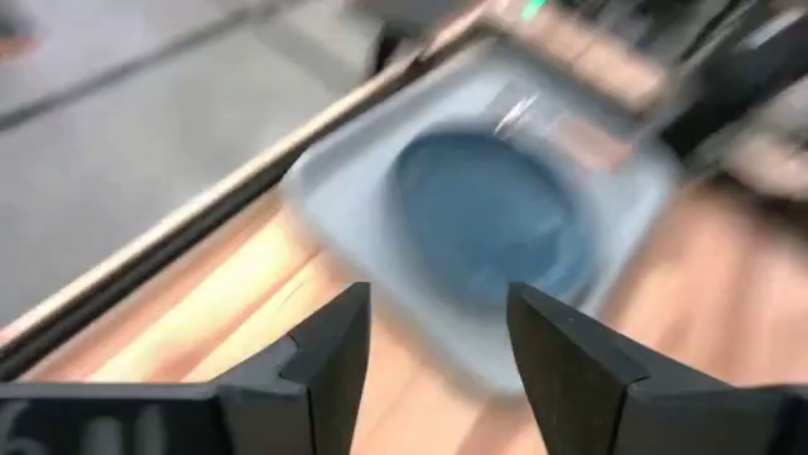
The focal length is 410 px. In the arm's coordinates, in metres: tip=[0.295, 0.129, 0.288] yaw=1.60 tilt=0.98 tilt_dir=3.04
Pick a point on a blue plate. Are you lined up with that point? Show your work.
Blue plate: at (498, 229)
Going straight down, the gripper lands at: (354, 452)
Error right in the picture ≈ 0.154 m
Error up in the picture ≈ 0.244 m
Picture right, in the arm's axes = (cos(yaw), sin(yaw)) = (cos(1.60), sin(1.60)) = (-0.029, 1.000)
Picture up, in the arm's axes = (-sin(yaw), cos(yaw)) = (-1.000, -0.029)
Move = error right × picture right + error up × picture up = 0.154 × (-0.029, 1.000) + 0.244 × (-1.000, -0.029) = (-0.248, 0.147) m
Goal = tip + move = (0.295, 0.129) + (-0.248, 0.147) = (0.047, 0.276) m
Length of the move = √((-0.248)² + 0.147²) = 0.288 m
Lined up (within 0.02 m)? 0.288 ≥ 0.02, so no
